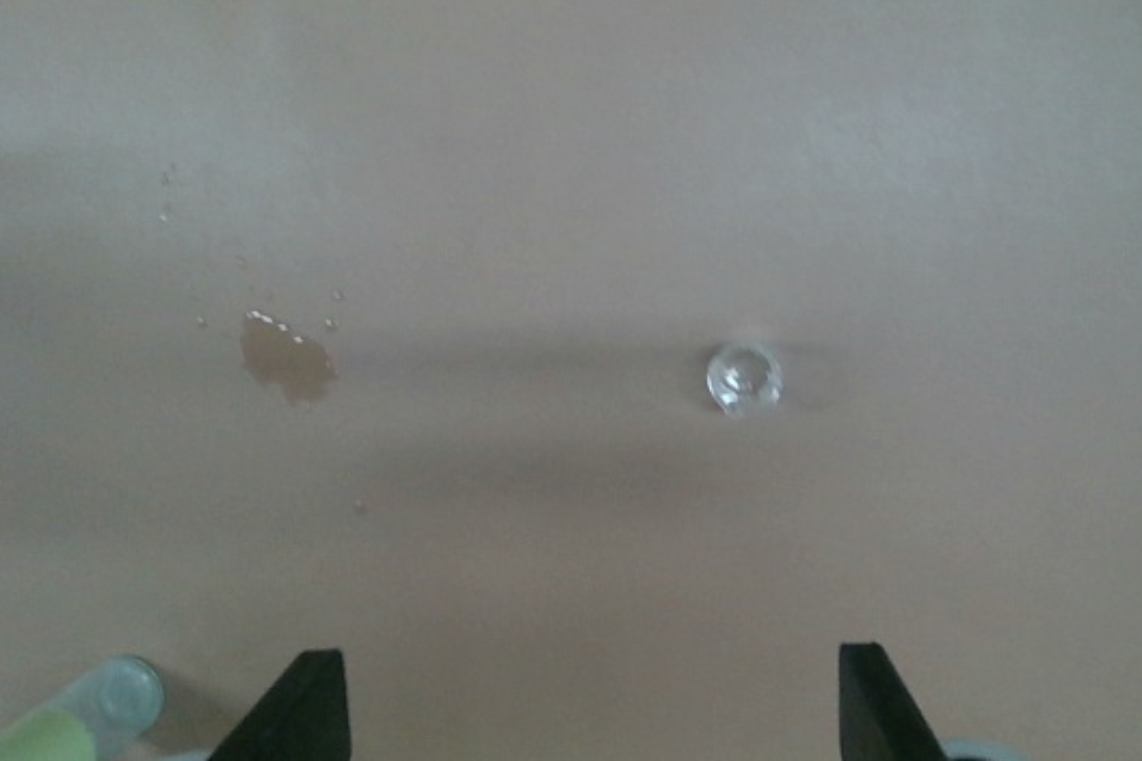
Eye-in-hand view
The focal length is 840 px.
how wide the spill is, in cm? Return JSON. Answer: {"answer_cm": 5.2}
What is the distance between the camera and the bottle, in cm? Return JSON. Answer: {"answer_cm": 64.5}
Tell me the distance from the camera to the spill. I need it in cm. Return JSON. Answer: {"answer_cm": 68.7}
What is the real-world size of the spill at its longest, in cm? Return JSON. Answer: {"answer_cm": 8.6}
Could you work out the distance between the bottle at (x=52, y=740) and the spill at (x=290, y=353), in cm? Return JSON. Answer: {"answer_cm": 34.8}
